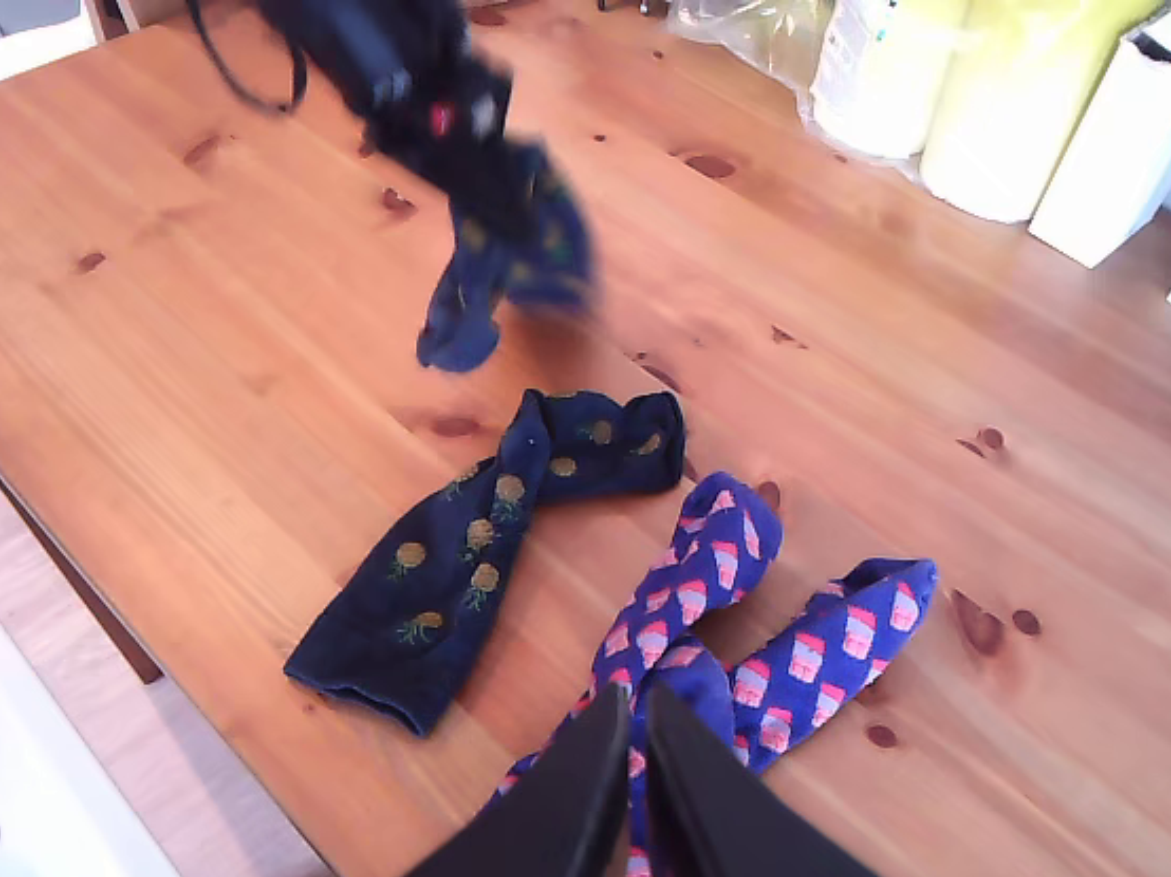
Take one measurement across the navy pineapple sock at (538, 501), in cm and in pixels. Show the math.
Actual size: about 22.9 cm
Edges: (345, 696), (643, 396)
Size in the image = sqrt((643 - 345)^2 + (696 - 396)^2) = 423 px
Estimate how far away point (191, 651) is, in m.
0.469
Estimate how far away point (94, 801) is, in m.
0.410
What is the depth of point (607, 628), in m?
0.489
